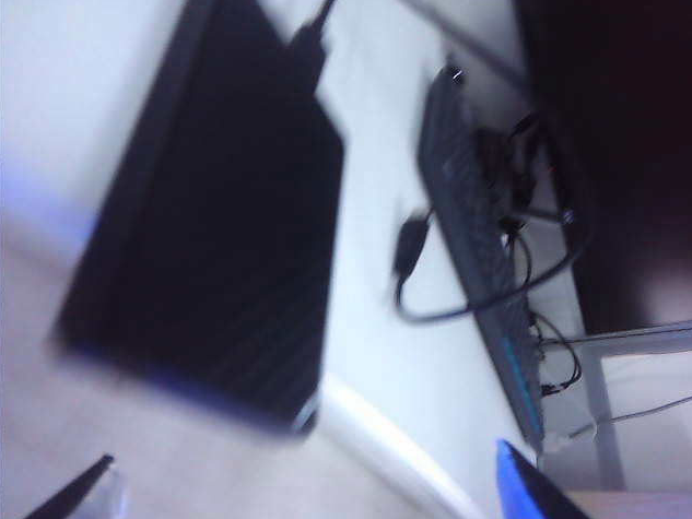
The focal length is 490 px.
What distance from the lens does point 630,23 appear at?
0.42 m

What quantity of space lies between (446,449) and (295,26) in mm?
251

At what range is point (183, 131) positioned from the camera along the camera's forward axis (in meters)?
0.11

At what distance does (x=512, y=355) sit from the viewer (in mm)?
490

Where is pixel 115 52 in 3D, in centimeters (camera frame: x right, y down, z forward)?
(-5.3, -4.8, 11.7)

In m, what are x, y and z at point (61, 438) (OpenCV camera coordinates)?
(-0.085, 0.054, 0.151)

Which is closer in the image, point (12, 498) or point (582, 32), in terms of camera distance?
point (12, 498)

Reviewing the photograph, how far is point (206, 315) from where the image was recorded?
0.11 m

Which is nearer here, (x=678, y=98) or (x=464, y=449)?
(x=464, y=449)

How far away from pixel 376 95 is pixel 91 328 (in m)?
0.24

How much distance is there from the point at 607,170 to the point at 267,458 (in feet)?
1.56

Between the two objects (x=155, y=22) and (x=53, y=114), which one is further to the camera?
(x=155, y=22)

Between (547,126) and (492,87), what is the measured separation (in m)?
0.09

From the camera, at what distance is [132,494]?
0.17 meters

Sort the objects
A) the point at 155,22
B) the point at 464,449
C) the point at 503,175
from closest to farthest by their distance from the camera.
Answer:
the point at 155,22
the point at 464,449
the point at 503,175

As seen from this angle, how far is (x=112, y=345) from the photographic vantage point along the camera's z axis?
90 millimetres

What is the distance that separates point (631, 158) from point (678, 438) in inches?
21.57

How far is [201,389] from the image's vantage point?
10.7cm

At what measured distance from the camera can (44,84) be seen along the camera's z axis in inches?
3.90

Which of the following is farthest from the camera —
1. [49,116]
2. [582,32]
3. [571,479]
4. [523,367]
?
[571,479]

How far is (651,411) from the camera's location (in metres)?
0.84

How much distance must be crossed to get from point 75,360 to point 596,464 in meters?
0.92

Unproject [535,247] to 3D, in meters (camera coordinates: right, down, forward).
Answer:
(0.297, -0.019, 0.775)
